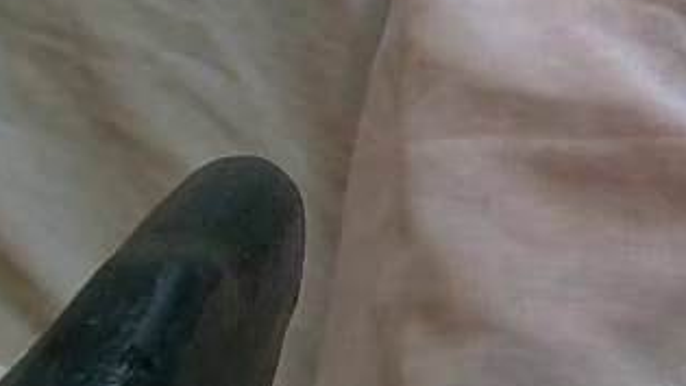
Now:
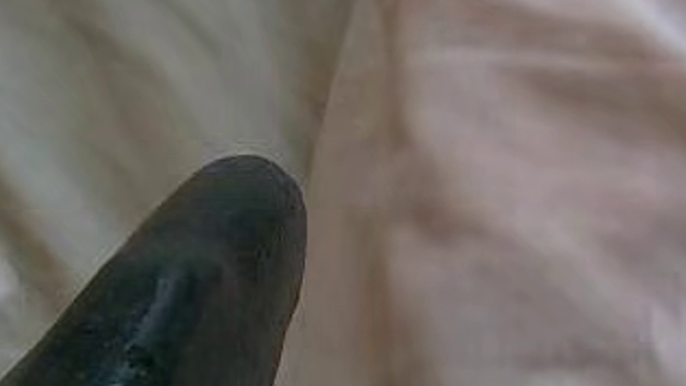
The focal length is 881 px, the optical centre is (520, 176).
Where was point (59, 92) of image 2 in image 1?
[91, 197]
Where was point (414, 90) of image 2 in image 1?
[419, 181]
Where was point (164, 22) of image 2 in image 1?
[187, 118]
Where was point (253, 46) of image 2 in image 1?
[275, 133]
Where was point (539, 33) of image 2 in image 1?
[539, 114]
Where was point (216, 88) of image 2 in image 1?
hidden
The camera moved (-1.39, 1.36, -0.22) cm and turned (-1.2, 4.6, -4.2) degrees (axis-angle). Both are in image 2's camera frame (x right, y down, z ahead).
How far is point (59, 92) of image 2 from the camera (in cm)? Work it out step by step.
Same point in image 1: (91, 197)
Lens distortion: small
With the camera's turn undone = (91, 197) rotated by (1.2, -4.6, 4.2) degrees = (0, 144)
Shift in x = 0 - 59 = -59 px
Pixels from centre = 0 - 520 = -520 px
Depth = (focal length * move right - pixels from centre * move ahead) / shift = (881 * (-1.39) - (-520) * (-0.22)) / (-59) = (-1224.59 - 114.4) / (-59) = -1338.99 / (-59) = 22.7 cm
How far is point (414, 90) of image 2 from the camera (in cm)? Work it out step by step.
Same point in image 1: (419, 181)
Lens distortion: small
With the camera's turn undone = (419, 181) rotated by (1.2, -4.6, 4.2) degrees = (347, 152)
Shift in x = 347 - 414 = -67 px
Pixels from centre = 347 - 520 = -173 px
Depth = (focal length * move right - pixels from centre * move ahead) / shift = (881 * (-1.39) - (-173) * (-0.22)) / (-67) = (-1224.59 - 38.06) / (-67) = -1262.65 / (-67) = 18.8 cm
